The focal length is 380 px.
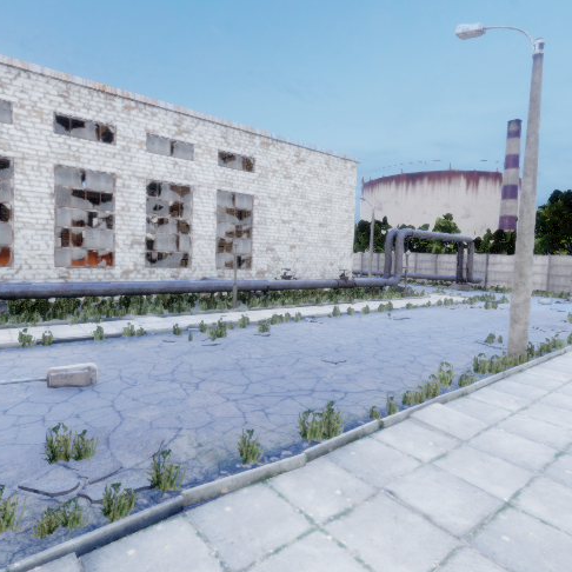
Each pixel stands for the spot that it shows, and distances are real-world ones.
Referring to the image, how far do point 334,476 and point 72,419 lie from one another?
4.27 m

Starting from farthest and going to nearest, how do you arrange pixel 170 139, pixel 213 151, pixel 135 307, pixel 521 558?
pixel 213 151
pixel 170 139
pixel 135 307
pixel 521 558

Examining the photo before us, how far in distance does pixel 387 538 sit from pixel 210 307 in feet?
52.0

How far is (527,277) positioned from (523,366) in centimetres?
261

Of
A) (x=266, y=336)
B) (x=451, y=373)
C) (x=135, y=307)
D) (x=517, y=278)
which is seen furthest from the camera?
(x=135, y=307)

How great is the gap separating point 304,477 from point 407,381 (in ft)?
15.0

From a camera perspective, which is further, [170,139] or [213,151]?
[213,151]

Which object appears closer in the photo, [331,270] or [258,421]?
[258,421]

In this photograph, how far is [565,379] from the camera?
9.09 meters

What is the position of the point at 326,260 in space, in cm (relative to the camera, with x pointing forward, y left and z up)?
(3088, -333, 211)

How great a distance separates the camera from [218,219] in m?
29.0

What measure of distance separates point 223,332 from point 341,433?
7.45m

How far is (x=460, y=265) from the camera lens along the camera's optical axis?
3799 centimetres

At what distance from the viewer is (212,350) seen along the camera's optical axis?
1080 cm

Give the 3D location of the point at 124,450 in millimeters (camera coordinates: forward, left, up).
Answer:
(5231, 2222, -2249)

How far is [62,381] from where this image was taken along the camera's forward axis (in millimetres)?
7440

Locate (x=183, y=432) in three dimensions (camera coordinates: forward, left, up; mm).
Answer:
(5795, 1570, -2228)

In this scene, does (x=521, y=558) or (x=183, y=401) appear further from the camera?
(x=183, y=401)

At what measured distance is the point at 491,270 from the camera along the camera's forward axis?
4030cm

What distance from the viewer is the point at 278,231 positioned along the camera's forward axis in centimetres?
2758

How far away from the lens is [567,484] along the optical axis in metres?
4.73

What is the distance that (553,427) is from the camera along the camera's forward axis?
250 inches

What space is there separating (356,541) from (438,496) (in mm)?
1291
